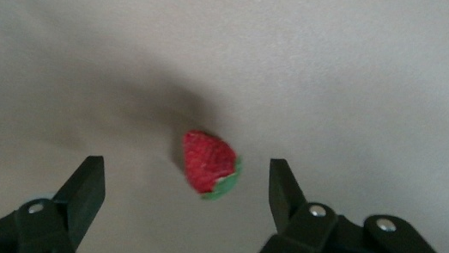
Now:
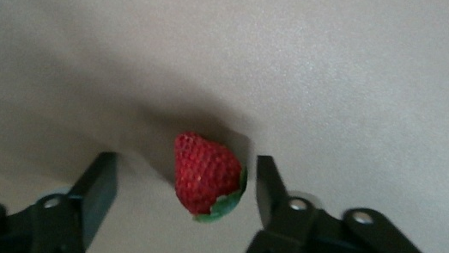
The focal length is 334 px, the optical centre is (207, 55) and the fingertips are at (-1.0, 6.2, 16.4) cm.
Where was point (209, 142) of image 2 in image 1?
[210, 137]
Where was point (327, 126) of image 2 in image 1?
[326, 118]
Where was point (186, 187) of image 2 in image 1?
[192, 173]
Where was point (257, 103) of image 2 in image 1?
[252, 94]
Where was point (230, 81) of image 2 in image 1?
[227, 76]
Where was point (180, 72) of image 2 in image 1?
[174, 64]
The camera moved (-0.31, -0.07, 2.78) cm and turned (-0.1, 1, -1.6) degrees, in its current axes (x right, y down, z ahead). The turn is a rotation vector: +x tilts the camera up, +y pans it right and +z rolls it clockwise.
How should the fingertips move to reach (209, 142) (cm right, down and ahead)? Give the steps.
Same point in image 1: (210, 137)
Lens distortion: small
With the camera's turn undone = (210, 137) rotated by (0.1, -1, 1.6) degrees = (202, 136)
Shift in x = 202 − 209 = -7 px, too small to triangulate
Depth by eye ≈ 14.6 cm
Right of the camera = (x − centre x) × depth ÷ focal length = (209 − 207) × 14.6 ÷ 334 = 0.1 cm
Down from the camera = (y − centre y) × depth ÷ focal length = (142 − 55) × 14.6 ÷ 334 = 3.8 cm
Offset = (right, down, depth) − fingertips = (0.1, 3.8, 14.6) − (-1.0, 6.2, 16.4) = (1.1, -2.4, -1.8) cm
If I closed now, would that point be between the fingertips? no
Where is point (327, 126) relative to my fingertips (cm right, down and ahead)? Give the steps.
Same point in image 1: (326, 118)
Lens distortion: small
With the camera's turn undone = (326, 118) rotated by (0.1, -1, 1.6) degrees = (318, 120)
Shift in x = 318 − 327 = -9 px, too small to triangulate
Depth by eye ≈ 16.1 cm
Right of the camera = (x − centre x) × depth ÷ focal length = (327 − 207) × 16.1 ÷ 334 = 5.8 cm
Down from the camera = (y − centre y) × depth ÷ focal length = (126 − 55) × 16.1 ÷ 334 = 3.4 cm
Offset = (right, down, depth) − fingertips = (5.8, 3.4, 16.1) − (-1.0, 6.2, 16.4) = (6.8, -2.8, -0.3) cm
If I closed now, would that point be between the fingertips? no
